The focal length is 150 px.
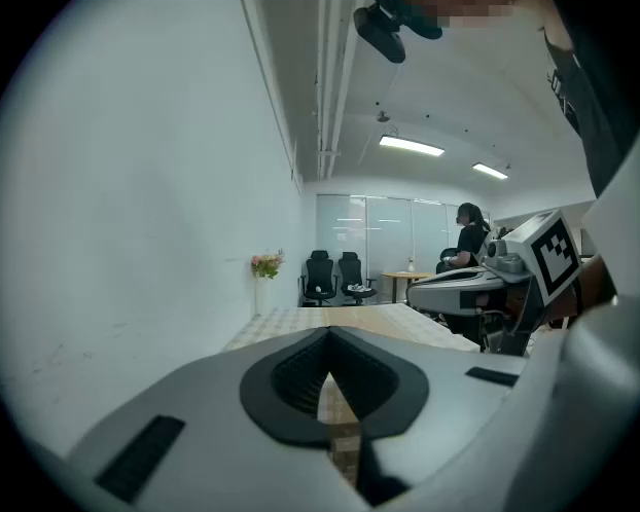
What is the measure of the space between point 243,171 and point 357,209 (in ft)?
9.57

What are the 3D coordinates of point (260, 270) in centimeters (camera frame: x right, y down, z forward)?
(-31.2, 7.9, 79.0)

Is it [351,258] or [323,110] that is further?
[351,258]

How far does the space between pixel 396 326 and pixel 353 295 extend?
6.749ft

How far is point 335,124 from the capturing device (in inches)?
61.76

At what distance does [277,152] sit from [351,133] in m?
2.35

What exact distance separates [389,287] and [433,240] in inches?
64.31

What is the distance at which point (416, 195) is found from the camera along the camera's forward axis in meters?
3.22

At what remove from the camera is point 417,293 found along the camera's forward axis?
0.16 meters

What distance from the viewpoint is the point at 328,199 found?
321.3 centimetres

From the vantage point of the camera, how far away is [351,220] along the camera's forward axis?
3229 mm

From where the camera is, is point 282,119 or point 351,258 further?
point 351,258

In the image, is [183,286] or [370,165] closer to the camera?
[183,286]

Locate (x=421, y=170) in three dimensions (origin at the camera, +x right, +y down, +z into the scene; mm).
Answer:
(2555, -2175, 3198)

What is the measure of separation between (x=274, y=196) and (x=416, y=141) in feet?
8.16

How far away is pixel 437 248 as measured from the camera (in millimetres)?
3240

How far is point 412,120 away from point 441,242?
2.81 metres

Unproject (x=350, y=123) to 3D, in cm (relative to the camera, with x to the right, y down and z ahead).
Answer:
(54.2, -240.0, 227.3)

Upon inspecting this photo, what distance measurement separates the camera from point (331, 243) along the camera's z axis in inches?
126.80

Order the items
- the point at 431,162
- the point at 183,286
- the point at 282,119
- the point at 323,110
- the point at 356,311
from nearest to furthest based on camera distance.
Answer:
the point at 183,286 → the point at 356,311 → the point at 282,119 → the point at 323,110 → the point at 431,162

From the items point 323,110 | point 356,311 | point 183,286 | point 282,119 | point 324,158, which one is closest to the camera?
point 183,286

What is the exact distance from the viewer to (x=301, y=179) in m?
2.91

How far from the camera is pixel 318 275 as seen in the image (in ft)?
9.66
